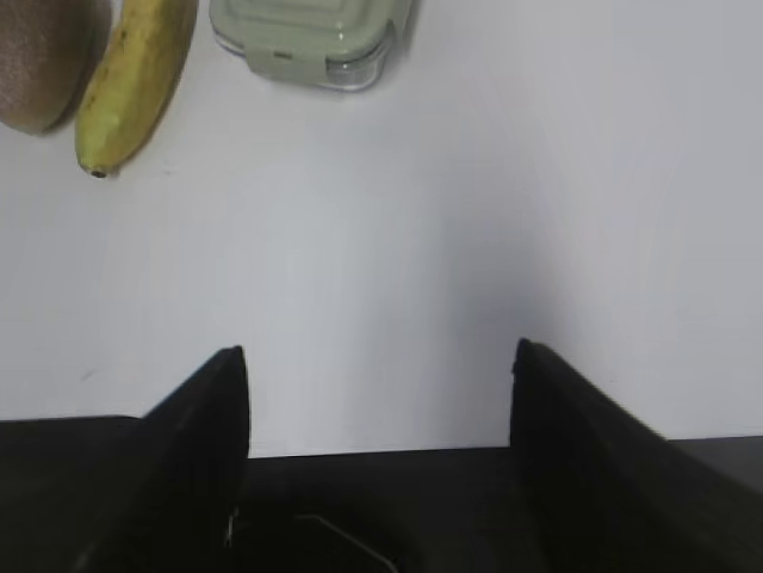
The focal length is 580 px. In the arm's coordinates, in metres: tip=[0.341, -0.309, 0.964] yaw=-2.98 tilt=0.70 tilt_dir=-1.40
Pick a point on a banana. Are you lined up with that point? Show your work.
Banana: at (137, 79)
Spot straight below the gripper: (376, 413)
Offset right in the image ≈ -0.134 m
Offset up in the image ≈ 0.187 m
Image right, in the arm's axes = (cos(yaw), sin(yaw)) = (cos(-2.98), sin(-2.98)) = (-0.987, -0.161)
Image up, in the arm's axes = (-sin(yaw), cos(yaw)) = (0.161, -0.987)
Move = offset right × image right + offset up × image up = -0.134 × (-0.987, -0.161) + 0.187 × (0.161, -0.987) = (0.162, -0.163) m
Target = tip + move = (0.341, -0.309) + (0.162, -0.163) = (0.503, -0.472) m
Length of the move = √(0.162² + (-0.163)²) = 0.230 m
Lined up (within 0.02 m)? 0.230 ≥ 0.02, so no
